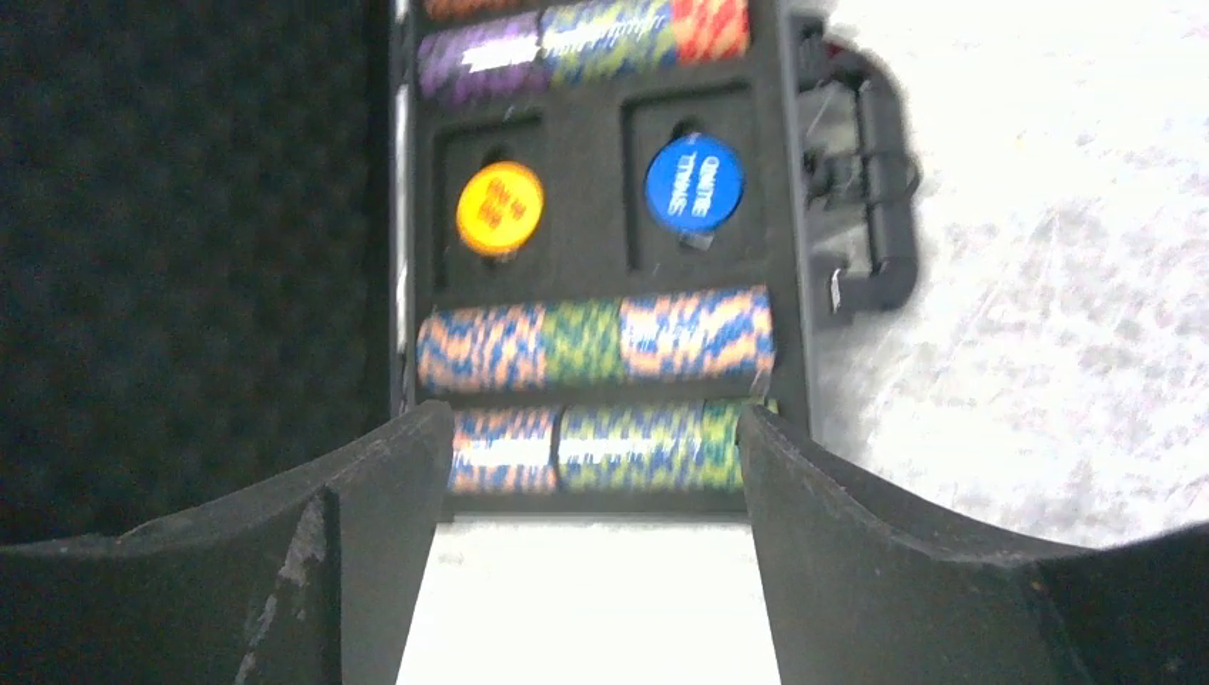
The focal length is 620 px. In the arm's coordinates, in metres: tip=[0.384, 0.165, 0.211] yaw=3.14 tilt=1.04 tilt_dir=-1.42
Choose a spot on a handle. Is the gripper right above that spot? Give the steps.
Handle: at (891, 229)
Where the gripper would land: (680, 424)
Error right in the picture ~ 0.101 m
Error up in the picture ~ 0.096 m
Picture right, in the arm's axes = (cos(yaw), sin(yaw)) = (cos(3.14), sin(3.14)) = (-1.000, 0.002)
Picture up, in the arm's axes = (-sin(yaw), cos(yaw)) = (-0.002, -1.000)
Move = error right * picture right + error up * picture up = 0.101 * (-1.000, 0.002) + 0.096 * (-0.002, -1.000) = (-0.101, -0.096) m
New position = tip + move = (0.384, 0.165) + (-0.101, -0.096) = (0.283, 0.069) m
Distance to move = sqrt((-0.101)**2 + (-0.096)**2) = 0.139 m
Lined up (within 0.02 m)? 0.139 >= 0.02, so no
